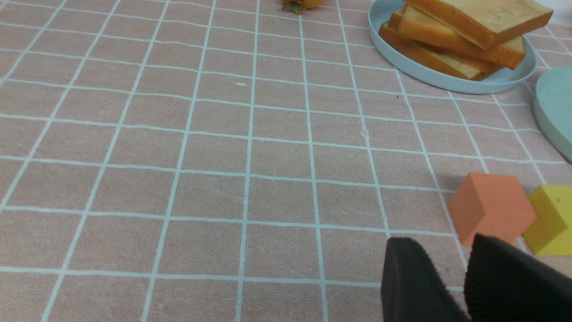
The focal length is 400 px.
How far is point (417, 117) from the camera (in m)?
0.345
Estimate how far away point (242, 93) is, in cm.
33.0
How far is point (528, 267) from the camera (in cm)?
9.3
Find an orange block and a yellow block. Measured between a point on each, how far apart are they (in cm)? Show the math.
Orange block: at (489, 208), depth ≈ 23.5 cm
Yellow block: at (552, 218), depth ≈ 24.8 cm
Gap in the image plane ≈ 4.6 cm
Depth gap = 24.8 - 23.5 = 1.3 cm
Distance = √(gap in the image plane² + depth gap²) = √(4.6² + 1.3²) = 4.8 cm
